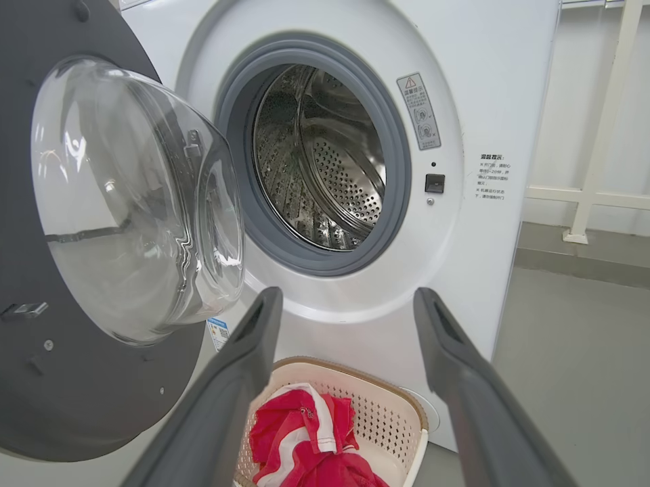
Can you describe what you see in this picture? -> A white front-loading washing machine stands with its round door open and its drum empty, and a basket holding red and white fabric sits in front of it, between two dark gripper fingers.
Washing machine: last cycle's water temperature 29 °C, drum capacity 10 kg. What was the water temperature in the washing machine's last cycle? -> 29 °C
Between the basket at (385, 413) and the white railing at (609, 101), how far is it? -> Looks like 114.3 cm.
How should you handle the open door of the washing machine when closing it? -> Push it gently around on its hinge until it latches, making sure no fabric is caught in the way.
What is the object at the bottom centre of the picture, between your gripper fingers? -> It is a cream-coloured laundry basket with red and white fabric in it.
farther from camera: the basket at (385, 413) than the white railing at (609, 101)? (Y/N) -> N.
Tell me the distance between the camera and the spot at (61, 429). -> Roughly 23.7 cm from the viewpoint.
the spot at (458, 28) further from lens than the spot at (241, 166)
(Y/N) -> N.
